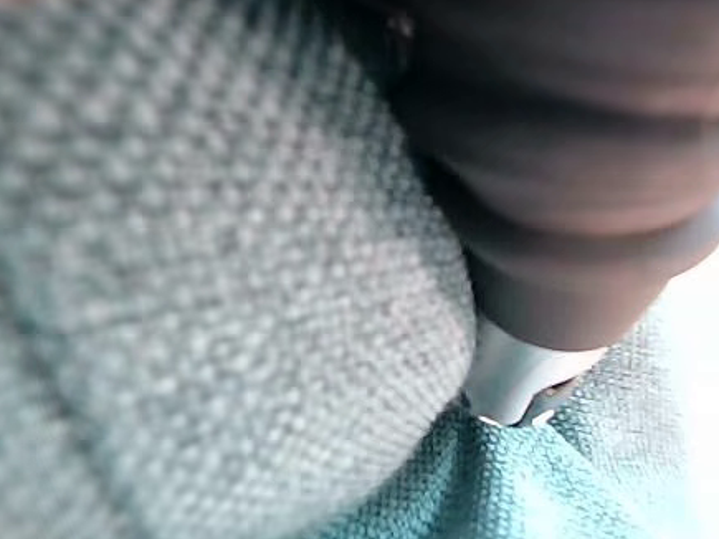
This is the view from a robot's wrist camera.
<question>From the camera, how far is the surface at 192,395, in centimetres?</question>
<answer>6.3 centimetres</answer>
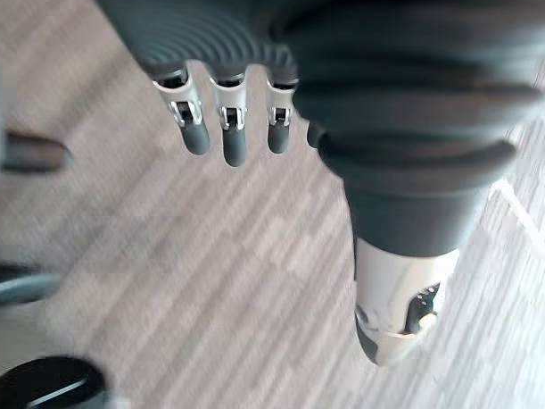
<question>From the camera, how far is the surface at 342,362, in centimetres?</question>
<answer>87.2 centimetres</answer>
